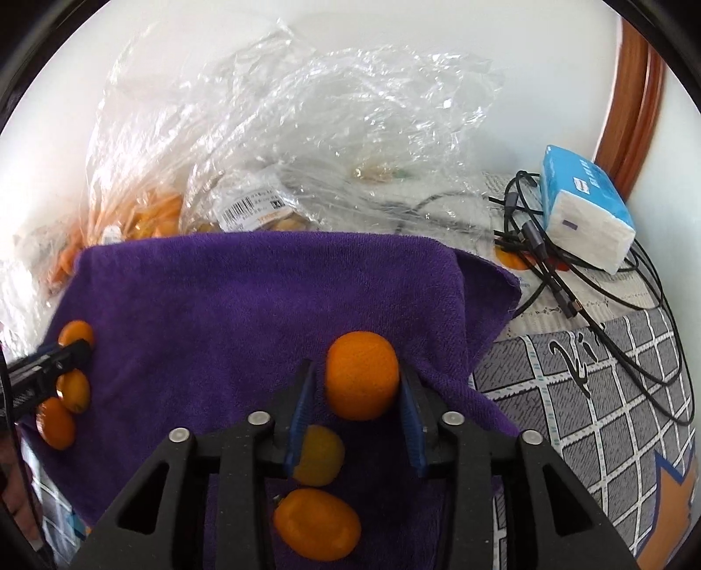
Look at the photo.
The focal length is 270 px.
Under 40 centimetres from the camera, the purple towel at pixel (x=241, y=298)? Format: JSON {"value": true}
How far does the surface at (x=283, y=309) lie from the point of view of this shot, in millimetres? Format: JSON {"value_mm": 158}
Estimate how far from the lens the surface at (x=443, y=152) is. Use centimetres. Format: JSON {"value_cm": 19.2}
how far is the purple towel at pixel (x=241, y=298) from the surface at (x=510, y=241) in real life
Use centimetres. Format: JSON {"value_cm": 21.0}
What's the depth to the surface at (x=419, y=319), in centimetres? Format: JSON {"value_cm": 13.3}
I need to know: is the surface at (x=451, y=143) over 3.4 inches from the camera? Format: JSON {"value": true}
